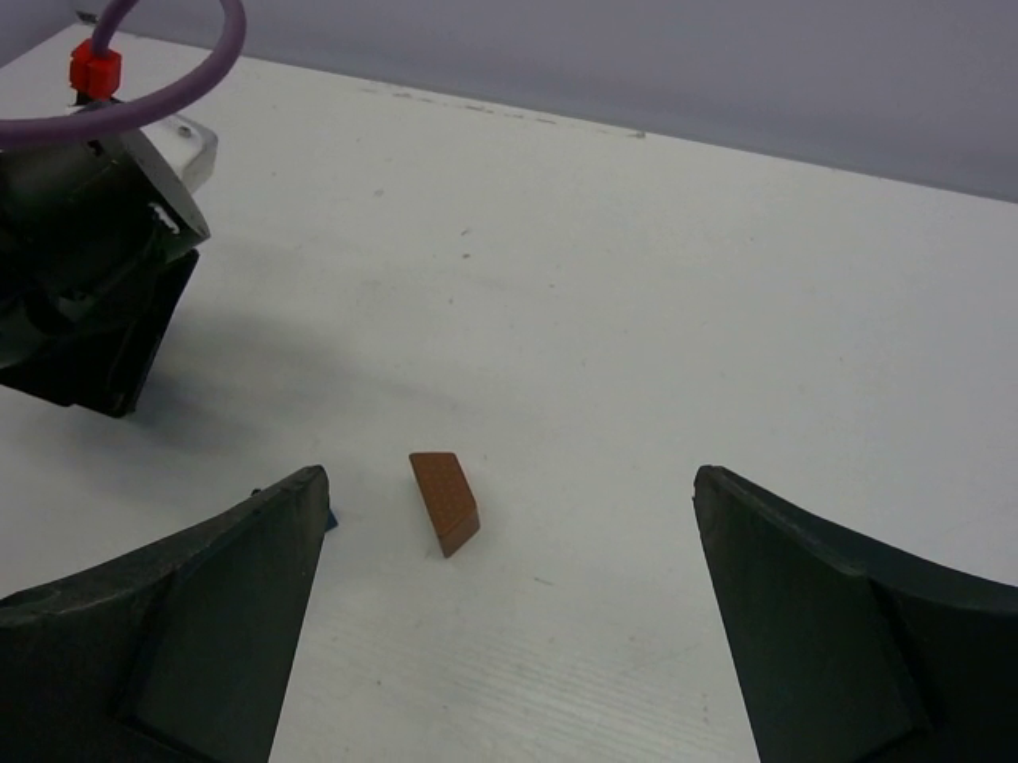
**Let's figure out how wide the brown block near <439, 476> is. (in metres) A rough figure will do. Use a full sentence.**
The physical width of the brown block near <439, 476> comes out to 0.02 m.

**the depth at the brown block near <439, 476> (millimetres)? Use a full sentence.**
In this image, the depth of the brown block near <439, 476> is roughly 325 mm.

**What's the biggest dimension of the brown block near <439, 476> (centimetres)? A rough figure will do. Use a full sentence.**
Based on the photo, the length of the brown block near <439, 476> is estimated at 5 cm.

